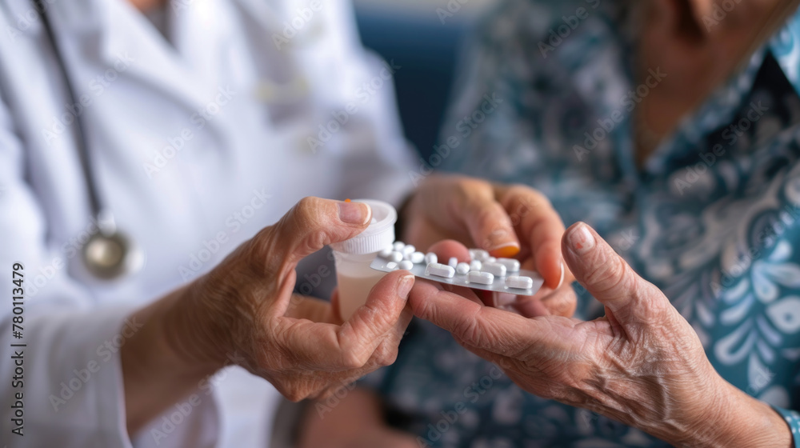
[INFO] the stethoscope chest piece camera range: 45.3 centimeters
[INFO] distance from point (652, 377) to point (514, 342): 7.3 centimeters
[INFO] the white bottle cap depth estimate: 32.8 centimeters
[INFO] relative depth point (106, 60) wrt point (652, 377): 14.2 centimeters
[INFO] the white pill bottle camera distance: 34.2 centimeters
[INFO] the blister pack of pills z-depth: 33.4 centimeters
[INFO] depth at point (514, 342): 30.0 centimeters
